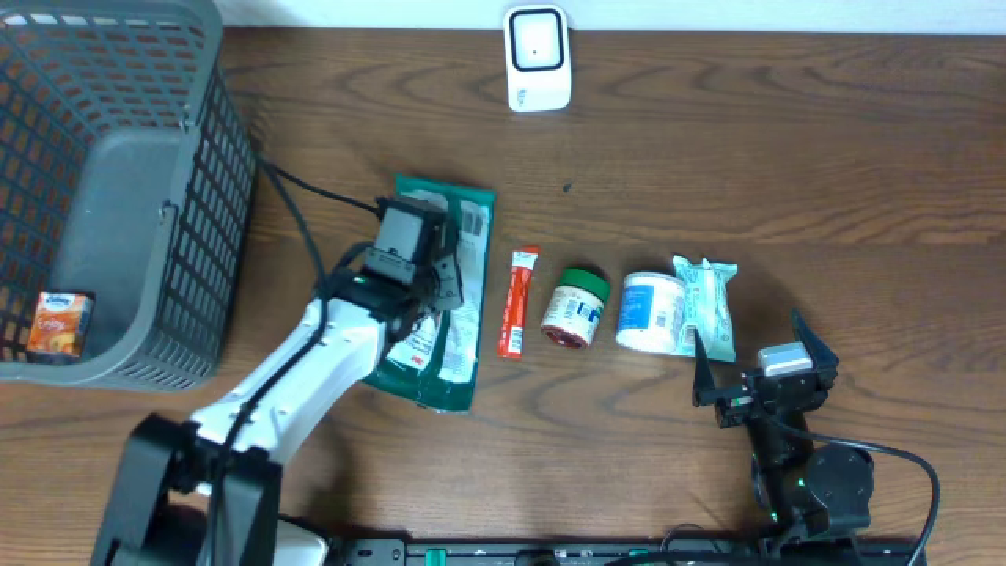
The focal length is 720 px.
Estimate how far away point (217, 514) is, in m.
0.419
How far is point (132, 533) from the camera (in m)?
0.427
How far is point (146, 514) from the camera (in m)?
0.425
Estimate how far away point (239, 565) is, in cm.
41.9
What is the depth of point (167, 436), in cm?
43.0
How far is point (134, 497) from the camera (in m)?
0.426
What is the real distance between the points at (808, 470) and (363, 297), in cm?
39.7
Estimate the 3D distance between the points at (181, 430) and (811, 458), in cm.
48.5
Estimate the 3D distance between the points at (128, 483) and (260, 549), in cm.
8.8
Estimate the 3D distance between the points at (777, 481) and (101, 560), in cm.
55.4
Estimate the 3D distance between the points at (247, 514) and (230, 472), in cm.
2.7
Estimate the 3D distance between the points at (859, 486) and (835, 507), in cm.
2.8
